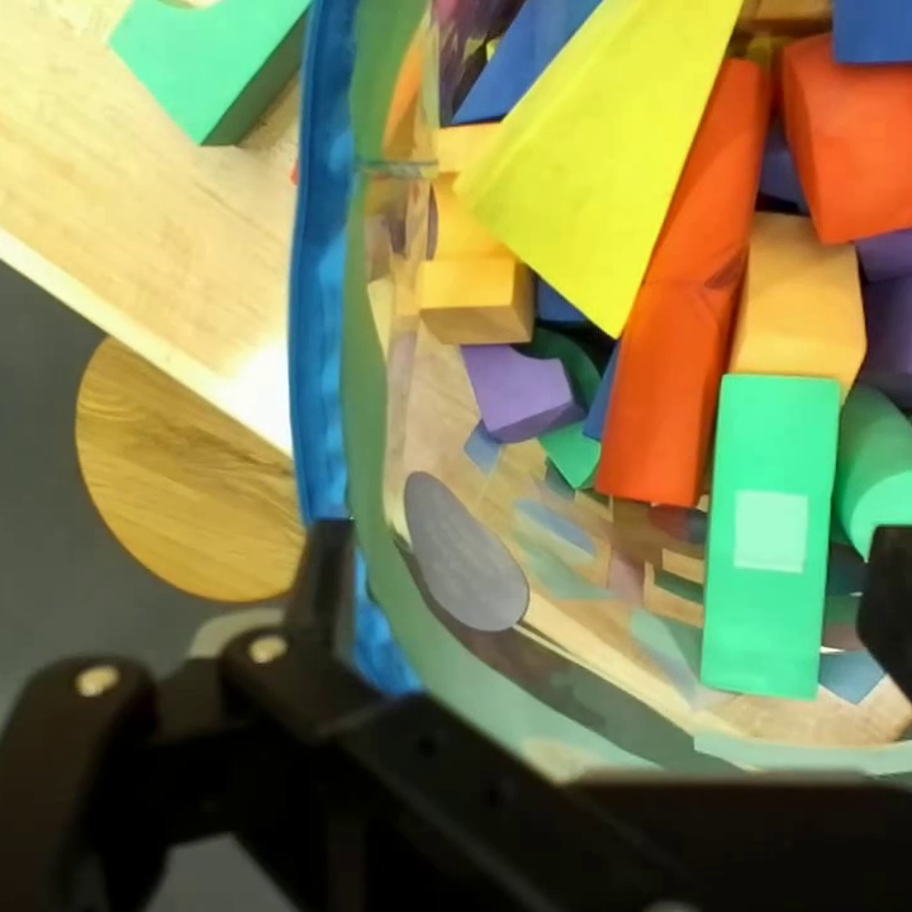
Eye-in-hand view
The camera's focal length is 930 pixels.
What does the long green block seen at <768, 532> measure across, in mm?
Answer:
Looks like 37mm.
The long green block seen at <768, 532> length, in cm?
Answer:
around 10.4cm
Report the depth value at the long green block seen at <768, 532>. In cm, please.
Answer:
Somewhere near 30.3cm.
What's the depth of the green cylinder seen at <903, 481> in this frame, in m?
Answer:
Somewhere near 0.290m.
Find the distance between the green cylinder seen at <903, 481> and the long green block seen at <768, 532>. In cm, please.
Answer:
I'd say 4.3cm.
